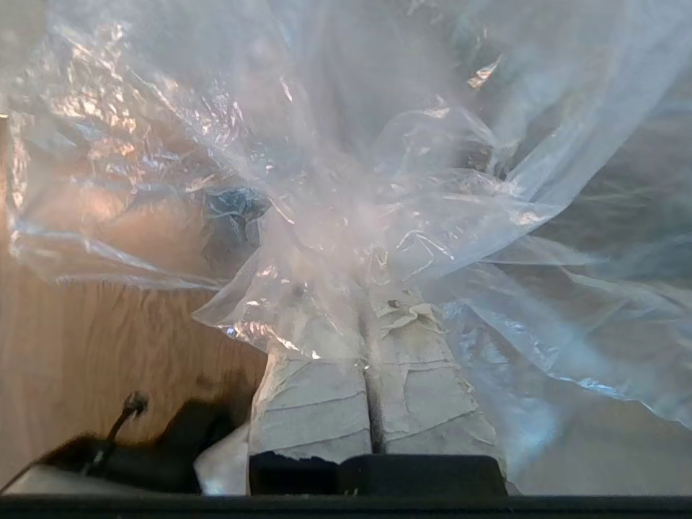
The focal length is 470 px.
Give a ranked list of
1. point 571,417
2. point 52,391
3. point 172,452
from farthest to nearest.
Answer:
point 52,391 → point 571,417 → point 172,452

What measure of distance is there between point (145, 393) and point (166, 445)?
204 millimetres

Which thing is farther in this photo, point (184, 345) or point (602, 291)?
point (184, 345)

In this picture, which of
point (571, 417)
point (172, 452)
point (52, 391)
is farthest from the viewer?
point (52, 391)

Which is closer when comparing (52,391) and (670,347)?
(670,347)

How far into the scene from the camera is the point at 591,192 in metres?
0.577

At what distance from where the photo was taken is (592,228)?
0.591m

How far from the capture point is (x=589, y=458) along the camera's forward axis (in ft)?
2.139

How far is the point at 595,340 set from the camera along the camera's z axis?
601 mm

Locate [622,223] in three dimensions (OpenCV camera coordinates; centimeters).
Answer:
(33.4, -4.3, 59.2)

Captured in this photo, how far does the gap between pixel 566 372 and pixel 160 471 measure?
509 mm

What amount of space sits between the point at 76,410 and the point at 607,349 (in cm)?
82.0

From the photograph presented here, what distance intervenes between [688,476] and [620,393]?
5.81 inches

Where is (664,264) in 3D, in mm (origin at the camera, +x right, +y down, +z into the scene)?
(391, 7, 603)

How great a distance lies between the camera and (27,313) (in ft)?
2.482

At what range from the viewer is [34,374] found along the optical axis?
0.770m

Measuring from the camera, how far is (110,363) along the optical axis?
74.4 centimetres

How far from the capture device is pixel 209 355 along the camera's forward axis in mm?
715

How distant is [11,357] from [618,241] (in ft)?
3.159

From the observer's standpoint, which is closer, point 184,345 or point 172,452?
point 172,452

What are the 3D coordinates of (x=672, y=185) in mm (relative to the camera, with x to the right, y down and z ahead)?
(385, -88, 581)

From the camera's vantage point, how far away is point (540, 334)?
593 mm

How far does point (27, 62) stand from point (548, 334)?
2.846 feet
